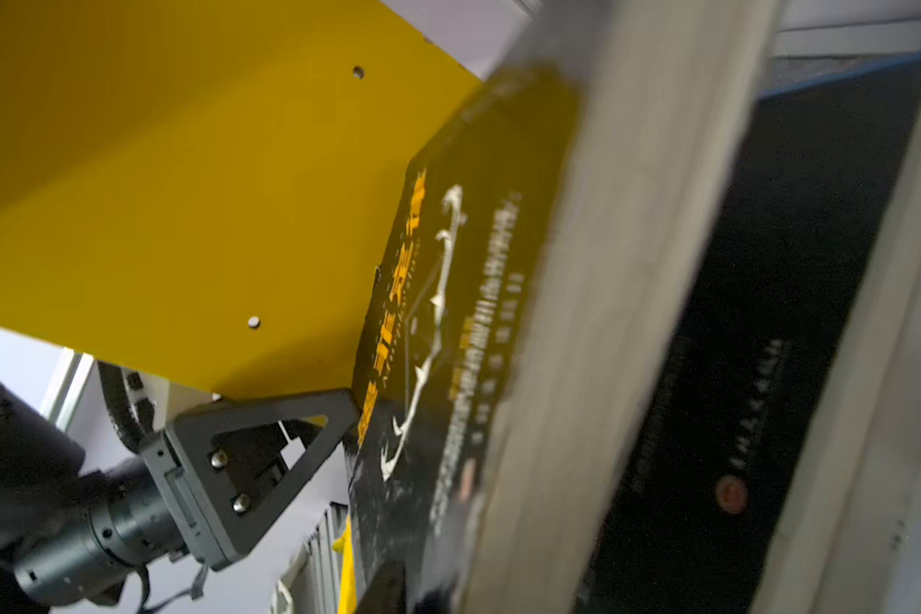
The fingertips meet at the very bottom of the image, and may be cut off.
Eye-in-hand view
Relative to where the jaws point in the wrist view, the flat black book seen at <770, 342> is 3.7 centimetres up.
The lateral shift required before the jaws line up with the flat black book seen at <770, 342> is 6.6 centimetres to the right.
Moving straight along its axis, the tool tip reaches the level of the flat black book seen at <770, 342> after 2.4 centimetres.
